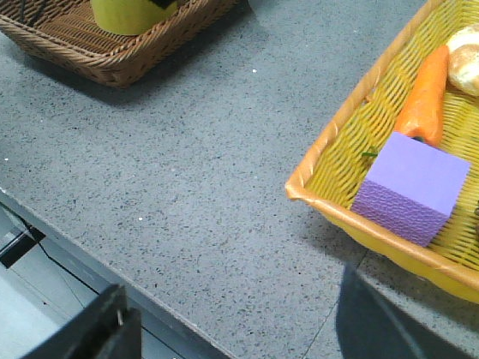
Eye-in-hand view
the 3d offset from hand to the carrot @ <421, 116> in hand frame
Give it in centimeters. Use a full sentence.

The arm brings its fingertips to the carrot @ <421, 116> by translating the gripper 16.8 cm right, 0.4 cm up and 28.3 cm forward.

my fingertips and the yellow basket @ <326, 180>: how far apart? Give it in centimeters. Use a full sentence.

The Euclidean distance from the gripper fingertips to the yellow basket @ <326, 180> is 23.2 cm.

How far does the hand need to go straight ahead to be even with the purple block @ <410, 190>? Give it in centimeters. Use a full sentence.

For the fingertips to be even with the purple block @ <410, 190>, the arm must advance 17.8 cm.

Give the along-axis distance from the fingertip plane to the bread roll @ <476, 64>. Give it in centimeters. Use a full sentence.

The fingertips would draw level with the bread roll @ <476, 64> after a forward move of 33.8 cm.

How far is the bread roll @ <476, 64> displaced vertically from the end effector's aim, in the end effector frame? Give it in centimeters. Use a full sentence.

To line the gripper up with the bread roll @ <476, 64> in its own frame, it must move 4.5 cm up.

Looking at the image, does the purple block @ <410, 190> sit to the right of the end effector? Yes or no?

yes

